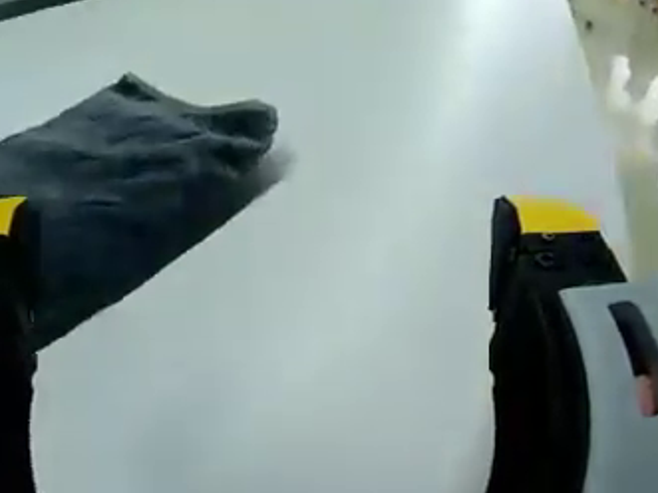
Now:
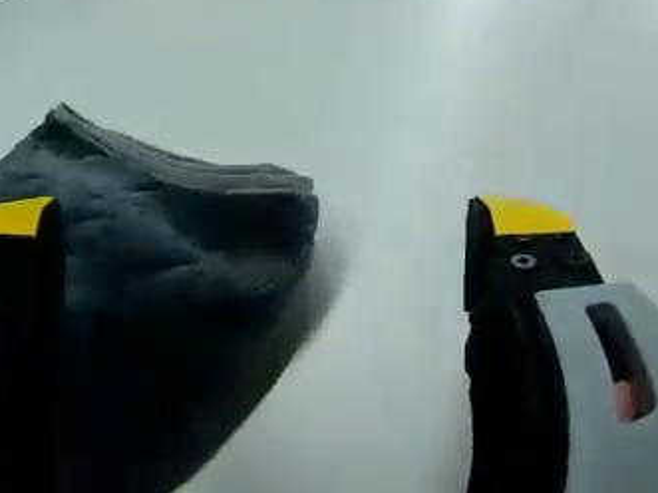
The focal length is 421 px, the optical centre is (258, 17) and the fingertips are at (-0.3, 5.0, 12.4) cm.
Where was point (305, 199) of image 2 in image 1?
[268, 116]
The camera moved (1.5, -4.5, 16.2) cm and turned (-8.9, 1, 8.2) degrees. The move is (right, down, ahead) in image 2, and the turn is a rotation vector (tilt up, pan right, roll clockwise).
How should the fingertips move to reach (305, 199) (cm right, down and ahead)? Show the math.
Match in image 1: (268, 116)
Lens distortion: large, but it has little effect on this depth
Corrected for the turn = (268, 116) rotated by (8.9, -1, -8.2) degrees = (270, 47)
Parallax in y = 47 − 199 = -152 px
Pixels from centre = 47 − 17 = 30 px
Depth = (focal length × move down − pixels from centre × move ahead) / parallax = (421 × (-4.5) − 30 × 16.2) / (-152) = (-1894.5 − 486) / (-152) = -2380.5 / (-152) = 15.7 cm
Right of the camera ≈ 1.9 cm
Down from the camera ≈ 7.3 cm
From the fingertips = (right, down, depth) − fingertips = (1.9, 7.3, 15.7) − (-0.3, 5.0, 12.4) = (2.2, 2.3, 3.3) cm
Between the fingers? no
